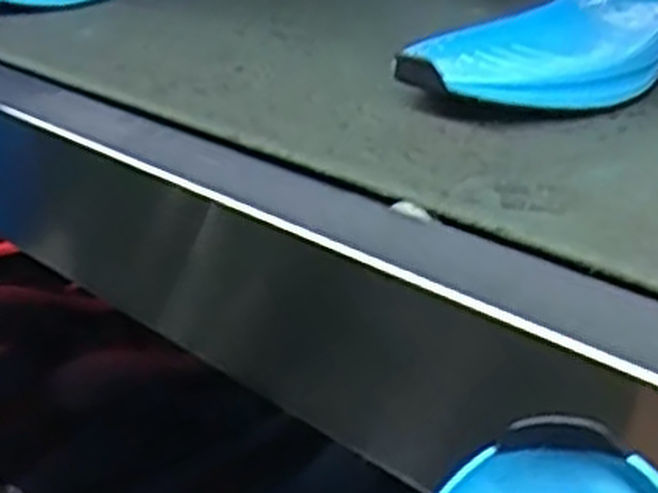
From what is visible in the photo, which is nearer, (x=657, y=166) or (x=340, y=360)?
(x=657, y=166)

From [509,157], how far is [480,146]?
19 mm

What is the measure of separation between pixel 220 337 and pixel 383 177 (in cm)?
30.0

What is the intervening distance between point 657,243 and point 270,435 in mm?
633

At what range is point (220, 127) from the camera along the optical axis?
0.508m

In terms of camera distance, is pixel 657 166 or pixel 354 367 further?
pixel 354 367

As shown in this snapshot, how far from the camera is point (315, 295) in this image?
0.710 meters

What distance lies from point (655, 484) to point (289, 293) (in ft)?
1.511

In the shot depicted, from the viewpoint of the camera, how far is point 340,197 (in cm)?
41.6

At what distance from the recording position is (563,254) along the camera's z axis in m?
0.387

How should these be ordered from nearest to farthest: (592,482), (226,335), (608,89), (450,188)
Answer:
(592,482) < (450,188) < (608,89) < (226,335)

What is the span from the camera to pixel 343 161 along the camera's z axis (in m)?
0.470

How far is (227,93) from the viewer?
0.573 metres

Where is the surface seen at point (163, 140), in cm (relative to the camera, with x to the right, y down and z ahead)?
(-8.2, -5.3, 48.2)

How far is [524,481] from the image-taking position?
27.2 centimetres

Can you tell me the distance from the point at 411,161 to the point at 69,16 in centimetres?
41.1

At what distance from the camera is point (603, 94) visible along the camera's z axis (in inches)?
20.89

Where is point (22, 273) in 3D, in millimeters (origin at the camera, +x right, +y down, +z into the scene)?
(-366, 32, 1146)

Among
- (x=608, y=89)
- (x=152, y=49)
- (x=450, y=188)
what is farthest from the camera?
(x=152, y=49)

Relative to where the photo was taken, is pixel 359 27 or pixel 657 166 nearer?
pixel 657 166

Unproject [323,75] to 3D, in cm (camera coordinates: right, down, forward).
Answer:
(-0.3, -10.0, 57.4)

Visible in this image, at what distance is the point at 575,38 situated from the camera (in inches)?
23.39

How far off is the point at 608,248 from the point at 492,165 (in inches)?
3.25
